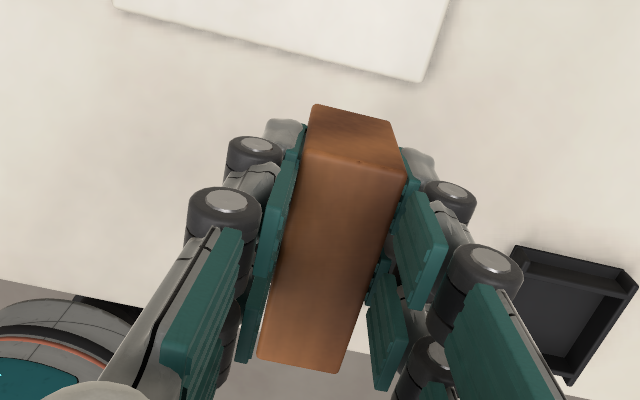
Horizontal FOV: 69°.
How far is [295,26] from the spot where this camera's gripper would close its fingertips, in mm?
208

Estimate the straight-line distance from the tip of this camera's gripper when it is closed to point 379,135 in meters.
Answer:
0.033

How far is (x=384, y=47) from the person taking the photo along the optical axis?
0.318m

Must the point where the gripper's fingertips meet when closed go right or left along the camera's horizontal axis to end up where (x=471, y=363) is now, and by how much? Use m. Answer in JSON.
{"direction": "right", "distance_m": 0.023}

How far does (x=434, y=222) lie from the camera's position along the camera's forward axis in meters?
0.112

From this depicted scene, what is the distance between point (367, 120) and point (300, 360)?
8.7 cm

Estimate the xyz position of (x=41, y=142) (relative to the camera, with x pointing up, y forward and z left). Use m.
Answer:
(0.046, 0.372, 0.221)

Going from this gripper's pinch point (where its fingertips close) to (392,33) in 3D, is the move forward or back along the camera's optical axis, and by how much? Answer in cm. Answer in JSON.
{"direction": "forward", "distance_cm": 16.5}

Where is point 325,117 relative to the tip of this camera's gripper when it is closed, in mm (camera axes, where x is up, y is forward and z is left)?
(35, 8, 3)

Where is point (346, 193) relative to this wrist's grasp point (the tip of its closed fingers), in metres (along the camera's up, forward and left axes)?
(0.010, -0.017, -0.003)

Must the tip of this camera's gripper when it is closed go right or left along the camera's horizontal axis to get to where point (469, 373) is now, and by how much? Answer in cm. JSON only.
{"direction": "right", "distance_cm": 2.4}

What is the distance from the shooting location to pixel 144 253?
16.38 inches

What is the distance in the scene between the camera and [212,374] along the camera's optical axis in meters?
0.095

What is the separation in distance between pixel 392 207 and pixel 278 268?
1.58 inches

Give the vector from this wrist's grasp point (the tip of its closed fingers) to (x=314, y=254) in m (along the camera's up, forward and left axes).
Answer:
(-0.009, -0.007, 0.006)

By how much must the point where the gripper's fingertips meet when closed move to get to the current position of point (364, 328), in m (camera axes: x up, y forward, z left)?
(-0.114, 0.297, -0.038)

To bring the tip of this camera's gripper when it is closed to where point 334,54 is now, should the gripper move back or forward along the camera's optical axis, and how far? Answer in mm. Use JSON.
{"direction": "forward", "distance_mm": 173}

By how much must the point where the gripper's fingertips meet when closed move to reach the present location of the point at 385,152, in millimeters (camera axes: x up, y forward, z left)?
(22, -9, -15)

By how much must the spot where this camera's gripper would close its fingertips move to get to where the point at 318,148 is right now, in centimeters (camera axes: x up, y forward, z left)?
(2.2, -1.9, 0.5)

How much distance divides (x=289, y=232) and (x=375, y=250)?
0.026 metres
